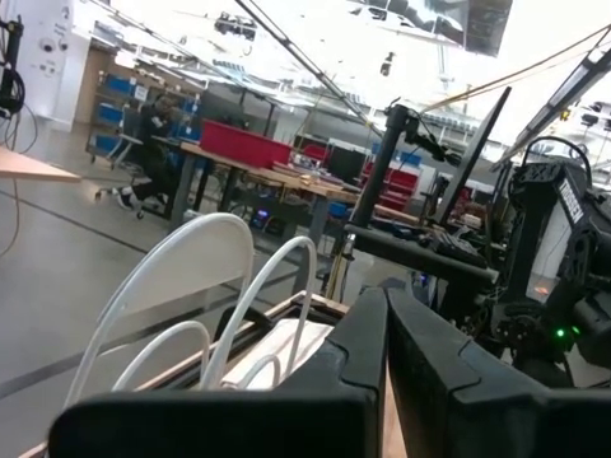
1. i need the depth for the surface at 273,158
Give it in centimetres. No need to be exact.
approx. 290 centimetres
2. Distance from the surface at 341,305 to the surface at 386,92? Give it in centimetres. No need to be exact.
approx. 439 centimetres
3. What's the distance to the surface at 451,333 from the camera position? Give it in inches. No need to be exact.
approx. 3 inches
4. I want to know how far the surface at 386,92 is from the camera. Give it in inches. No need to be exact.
approx. 189 inches
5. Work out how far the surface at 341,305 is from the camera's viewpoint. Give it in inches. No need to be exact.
approx. 35 inches
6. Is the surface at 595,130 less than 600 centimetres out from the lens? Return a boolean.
true
